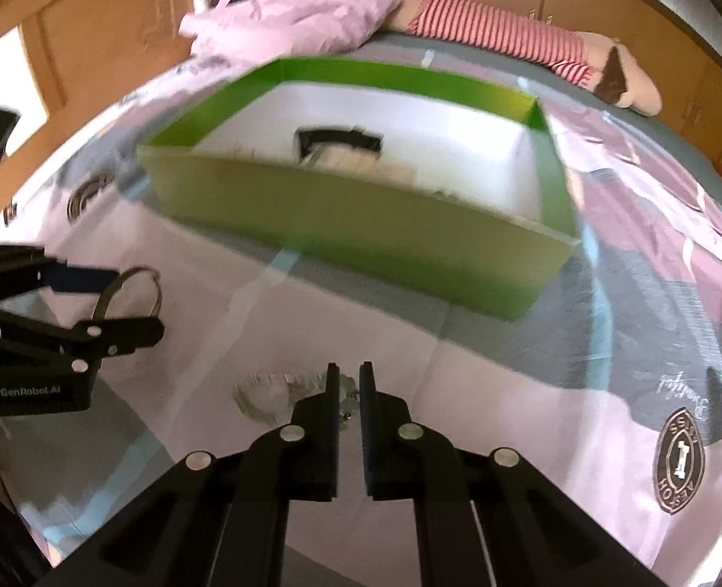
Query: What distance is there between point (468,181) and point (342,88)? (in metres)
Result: About 0.166m.
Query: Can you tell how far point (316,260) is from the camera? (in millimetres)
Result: About 193mm.
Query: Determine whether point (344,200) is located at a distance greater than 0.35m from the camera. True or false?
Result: False.
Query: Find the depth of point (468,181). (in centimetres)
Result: About 23.9cm.
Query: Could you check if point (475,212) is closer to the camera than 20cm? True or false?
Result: True.
